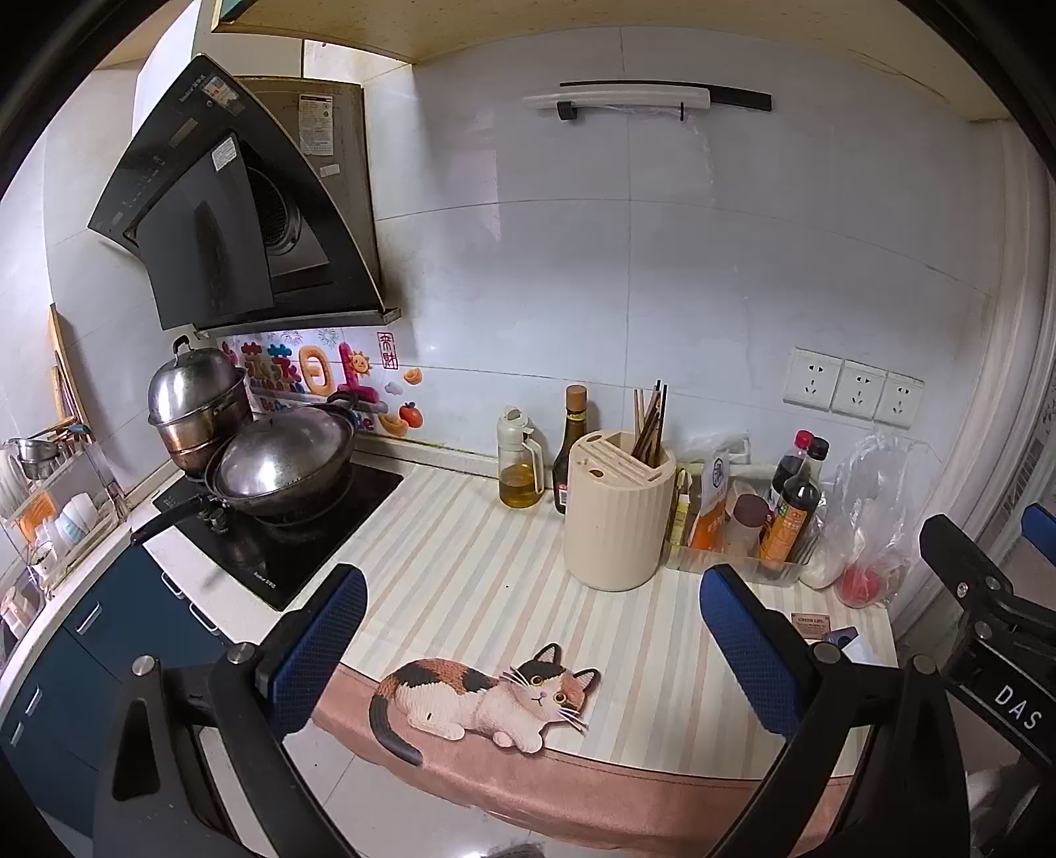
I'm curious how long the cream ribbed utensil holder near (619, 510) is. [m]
0.236 m
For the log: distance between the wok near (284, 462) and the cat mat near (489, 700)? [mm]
508 mm
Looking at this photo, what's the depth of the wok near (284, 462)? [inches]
24.2 in
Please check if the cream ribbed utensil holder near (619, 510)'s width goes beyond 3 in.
yes
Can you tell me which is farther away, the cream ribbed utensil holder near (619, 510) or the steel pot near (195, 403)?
the steel pot
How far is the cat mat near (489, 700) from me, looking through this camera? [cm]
43.3 cm
